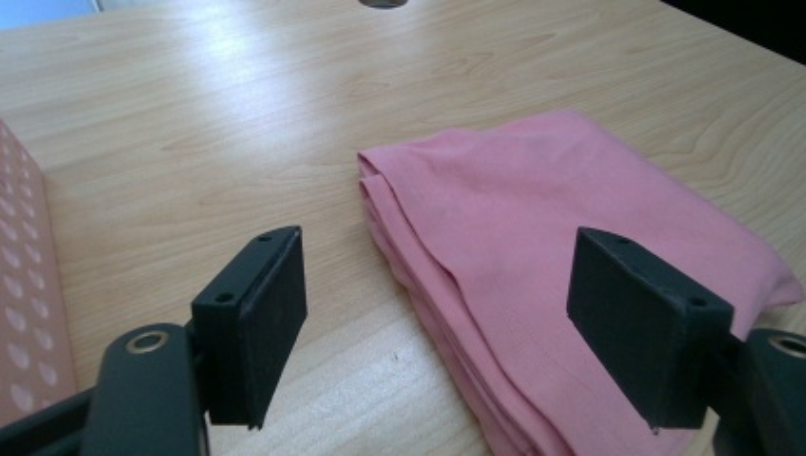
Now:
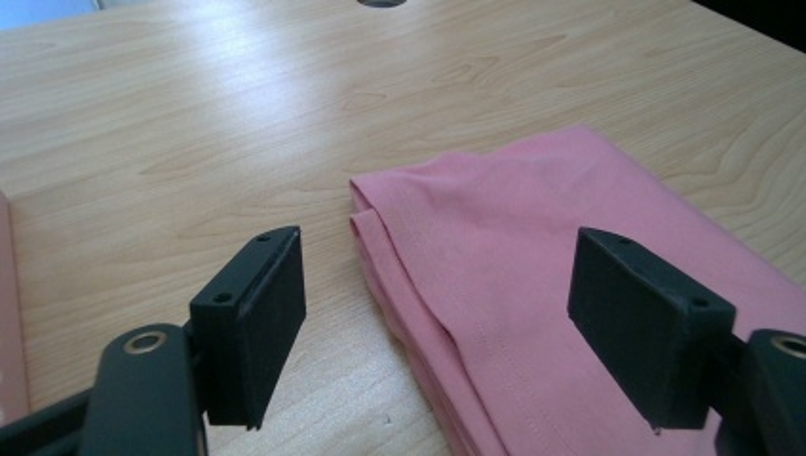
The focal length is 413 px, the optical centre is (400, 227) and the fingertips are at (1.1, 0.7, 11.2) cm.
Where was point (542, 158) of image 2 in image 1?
[533, 135]
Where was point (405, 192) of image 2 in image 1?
[409, 162]
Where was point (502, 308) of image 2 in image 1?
[498, 256]
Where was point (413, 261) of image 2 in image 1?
[417, 218]
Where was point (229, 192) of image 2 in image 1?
[245, 166]
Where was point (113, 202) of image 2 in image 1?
[138, 174]
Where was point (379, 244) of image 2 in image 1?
[386, 203]
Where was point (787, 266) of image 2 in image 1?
[760, 229]
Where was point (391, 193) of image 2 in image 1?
[396, 162]
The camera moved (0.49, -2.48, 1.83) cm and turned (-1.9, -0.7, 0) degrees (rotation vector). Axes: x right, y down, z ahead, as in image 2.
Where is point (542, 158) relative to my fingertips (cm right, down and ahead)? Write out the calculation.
Match in image 1: (533, 135)
Lens distortion: small
Without the rotation = (533, 135) rotated by (1.9, 0.7, 0) degrees = (540, 120)
Shift in y = 120 − 158 = -38 px
Pixels from centre = 120 − 227 = -107 px
Depth = (focal length × move down − pixels from centre × move ahead) / shift = (413 × (-2.48) − (-107) × 1.83) / (-38) = (-1024.24 − (-195.81)) / (-38) = -828.43 / (-38) = 21.8 cm
Right of the camera = (x − centre x) × depth / focal length = (542 − 400) × 21.8 / 413 = 7.5 cm
Down from the camera = (y − centre y) × depth / focal length = (158 − 227) × 21.8 / 413 = -3.6 cm
From the fingertips = (right, down, depth) − fingertips = (7.5, -3.6, 21.8) − (1.1, 0.7, 11.2) = (6.4, -4.3, 10.6) cm
Between the fingers? no
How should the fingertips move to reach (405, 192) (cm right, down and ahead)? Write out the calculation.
Match in image 1: (409, 162)
Lens distortion: small
Without the rotation = (409, 162) rotated by (1.9, 0.7, 0) degrees = (414, 148)
Shift in y = 148 − 192 = -44 px
Pixels from centre = 148 − 227 = -79 px
Depth = (focal length × move down − pixels from centre × move ahead) / shift = (413 × (-2.48) − (-79) × 1.83) / (-44) = (-1024.24 − (-144.57)) / (-44) = -879.67 / (-44) = 20.0 cm
Right of the camera = (x − centre x) × depth / focal length = (405 − 400) × 20.0 / 413 = 0.2 cm
Down from the camera = (y − centre y) × depth / focal length = (192 − 227) × 20.0 / 413 = -1.7 cm
From the fingertips = (right, down, depth) − fingertips = (0.2, -1.7, 20.0) − (1.1, 0.7, 11.2) = (-0.9, -2.4, 8.8) cm
Between the fingers? no
